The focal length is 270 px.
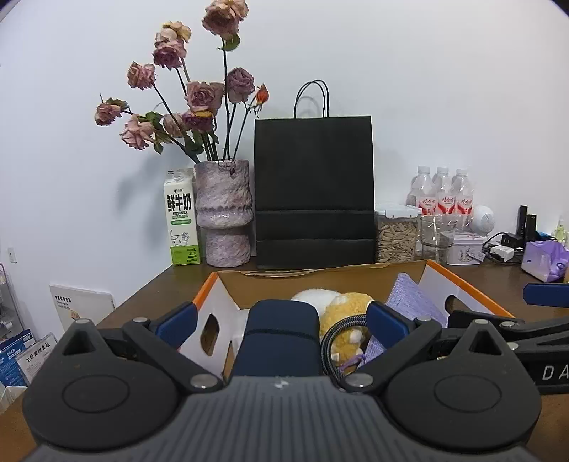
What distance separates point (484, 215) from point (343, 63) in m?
0.550

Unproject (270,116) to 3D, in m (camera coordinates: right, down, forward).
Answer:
(-0.031, -0.307, 0.624)

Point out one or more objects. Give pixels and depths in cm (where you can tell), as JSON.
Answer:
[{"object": "coiled black cable", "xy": [331, 340]}, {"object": "open cardboard box", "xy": [466, 284], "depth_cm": 27.5}, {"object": "purple woven cloth", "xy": [411, 301], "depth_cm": 27.1}, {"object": "milk carton", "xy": [181, 220], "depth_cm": 60.4}, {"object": "black paper bag", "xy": [313, 192], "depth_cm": 55.2}, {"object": "dark blue case", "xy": [280, 334], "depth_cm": 22.4}]

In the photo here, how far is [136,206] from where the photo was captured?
2.341 feet

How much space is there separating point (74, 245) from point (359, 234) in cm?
97.3

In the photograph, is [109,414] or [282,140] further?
[282,140]

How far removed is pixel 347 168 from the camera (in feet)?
1.742

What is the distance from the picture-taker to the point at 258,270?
23.14 inches

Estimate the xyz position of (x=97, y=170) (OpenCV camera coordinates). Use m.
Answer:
(-0.608, -0.220, 0.698)

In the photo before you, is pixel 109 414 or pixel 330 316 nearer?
pixel 109 414

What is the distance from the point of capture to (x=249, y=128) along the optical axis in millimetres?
628

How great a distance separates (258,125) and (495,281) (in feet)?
2.003

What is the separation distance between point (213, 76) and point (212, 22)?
309 mm

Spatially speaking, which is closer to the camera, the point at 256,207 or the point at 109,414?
the point at 109,414

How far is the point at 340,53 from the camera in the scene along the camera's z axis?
22.19 inches

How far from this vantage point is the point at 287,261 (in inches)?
22.92

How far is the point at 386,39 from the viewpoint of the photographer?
53.6 centimetres

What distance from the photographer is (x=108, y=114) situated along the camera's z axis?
1.505 feet
